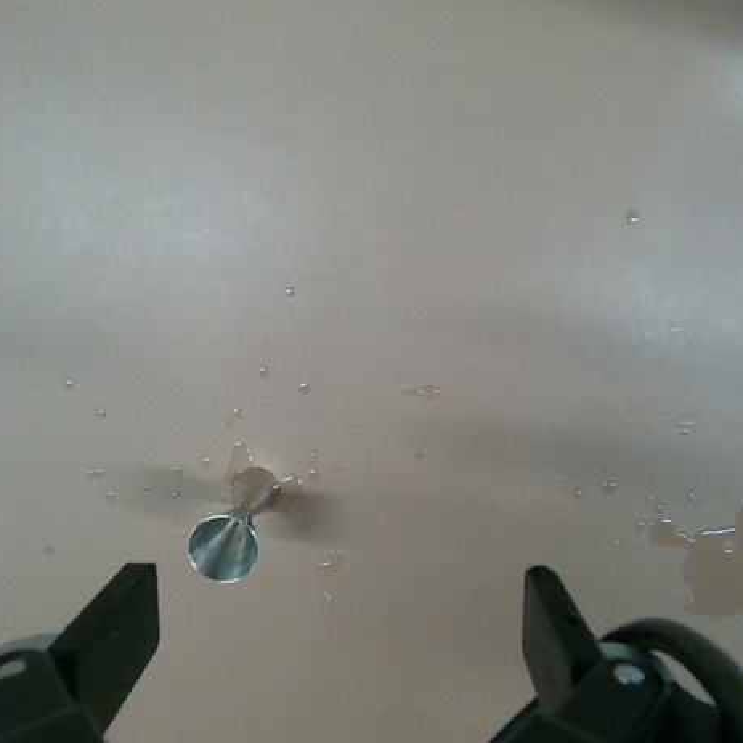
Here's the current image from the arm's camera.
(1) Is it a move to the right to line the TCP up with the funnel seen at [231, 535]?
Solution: Nope
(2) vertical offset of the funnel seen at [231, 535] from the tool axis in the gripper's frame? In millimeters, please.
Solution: down 77
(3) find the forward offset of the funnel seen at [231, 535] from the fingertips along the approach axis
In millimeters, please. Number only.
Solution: 256
